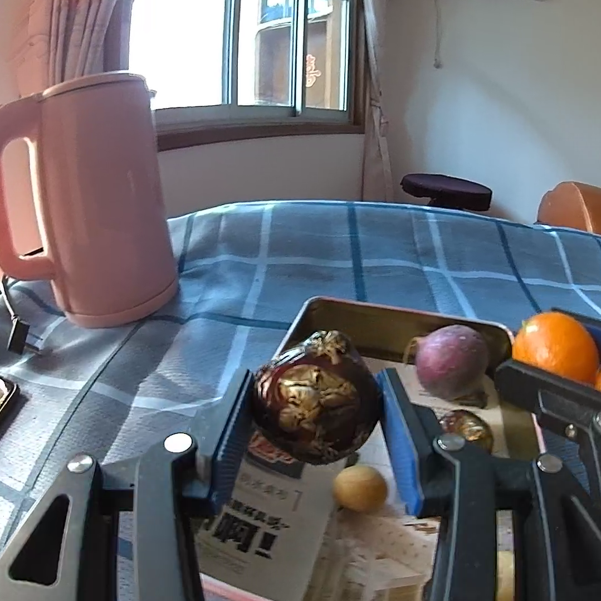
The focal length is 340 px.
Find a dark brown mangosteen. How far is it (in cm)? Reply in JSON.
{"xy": [317, 402], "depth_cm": 9.6}
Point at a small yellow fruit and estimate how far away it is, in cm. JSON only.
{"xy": [359, 488], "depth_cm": 13.7}
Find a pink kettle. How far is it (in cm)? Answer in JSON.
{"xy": [101, 200], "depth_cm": 24.2}
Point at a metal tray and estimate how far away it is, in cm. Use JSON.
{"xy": [353, 307], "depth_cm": 24.0}
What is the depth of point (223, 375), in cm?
23.1
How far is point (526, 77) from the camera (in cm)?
166.5
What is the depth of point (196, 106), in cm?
111.4
